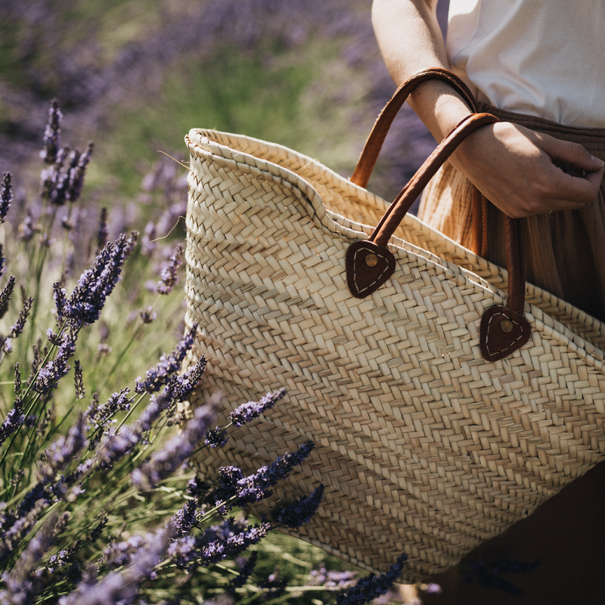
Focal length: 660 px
What is the true 3D distance from the lavender flower spike @ (257, 479) to the lavender flower @ (215, 545)? Roughly is fine.
Roughly 0.07 m
What's the 3D distance point (340, 236) to the brown leather tab @ (367, 267)? Roughly is fine.
Roughly 0.04 m
How much is the distance from point (494, 497) to point (264, 336)? Roughly is fine.
Roughly 0.28 m
Depth to the brown leather tab @ (367, 267), please. Roughly is fine.
Roughly 0.57 m
